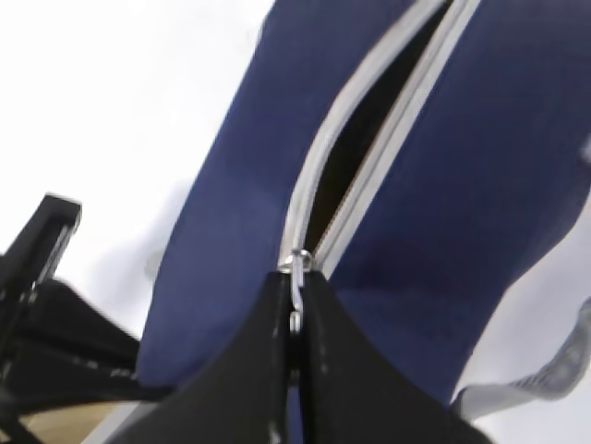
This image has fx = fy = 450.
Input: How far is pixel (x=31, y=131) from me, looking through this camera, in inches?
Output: I'd estimate 17.9 inches.
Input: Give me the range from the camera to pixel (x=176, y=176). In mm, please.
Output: Maybe 408 millimeters.
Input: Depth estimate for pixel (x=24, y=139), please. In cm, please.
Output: Its depth is about 45.6 centimeters.
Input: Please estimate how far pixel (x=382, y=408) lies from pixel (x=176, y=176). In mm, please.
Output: 369 millimeters or so.
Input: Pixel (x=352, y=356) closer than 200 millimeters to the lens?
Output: yes
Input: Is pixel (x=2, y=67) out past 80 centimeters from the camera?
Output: no
